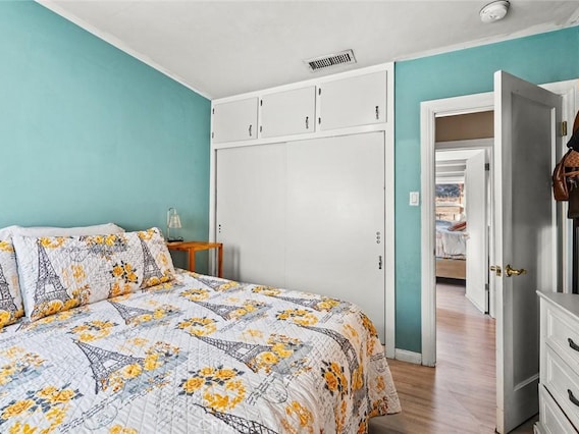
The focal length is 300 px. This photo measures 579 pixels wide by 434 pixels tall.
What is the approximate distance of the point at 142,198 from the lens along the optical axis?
8.76 feet

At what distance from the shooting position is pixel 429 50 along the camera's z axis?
2507 millimetres

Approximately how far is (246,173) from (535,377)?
289 centimetres

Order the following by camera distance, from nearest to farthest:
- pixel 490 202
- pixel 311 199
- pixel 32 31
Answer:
pixel 32 31 → pixel 311 199 → pixel 490 202

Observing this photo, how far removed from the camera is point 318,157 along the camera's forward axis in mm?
2984

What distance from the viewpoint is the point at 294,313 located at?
1552 millimetres

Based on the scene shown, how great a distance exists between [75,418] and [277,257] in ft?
8.14

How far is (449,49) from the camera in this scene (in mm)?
2468

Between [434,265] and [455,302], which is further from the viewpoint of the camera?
[455,302]

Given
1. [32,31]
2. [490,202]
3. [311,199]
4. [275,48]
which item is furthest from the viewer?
[490,202]

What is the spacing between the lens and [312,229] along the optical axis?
3024mm

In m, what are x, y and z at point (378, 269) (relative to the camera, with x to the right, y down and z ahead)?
(0.80, 0.47, 2.73)

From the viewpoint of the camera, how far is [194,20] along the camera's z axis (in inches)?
83.6

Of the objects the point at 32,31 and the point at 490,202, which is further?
the point at 490,202

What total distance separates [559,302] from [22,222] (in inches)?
119

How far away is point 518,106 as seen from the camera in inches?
70.6

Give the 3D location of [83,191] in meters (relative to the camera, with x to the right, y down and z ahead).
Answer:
(-1.51, -0.19, 2.19)

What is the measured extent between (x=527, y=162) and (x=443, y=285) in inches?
158

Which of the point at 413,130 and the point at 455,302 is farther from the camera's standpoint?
the point at 455,302

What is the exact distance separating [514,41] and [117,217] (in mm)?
3357

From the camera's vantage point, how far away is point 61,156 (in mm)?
2065

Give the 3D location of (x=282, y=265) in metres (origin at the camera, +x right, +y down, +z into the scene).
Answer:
(-0.07, 0.51, 3.18)

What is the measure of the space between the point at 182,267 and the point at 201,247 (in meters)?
0.44
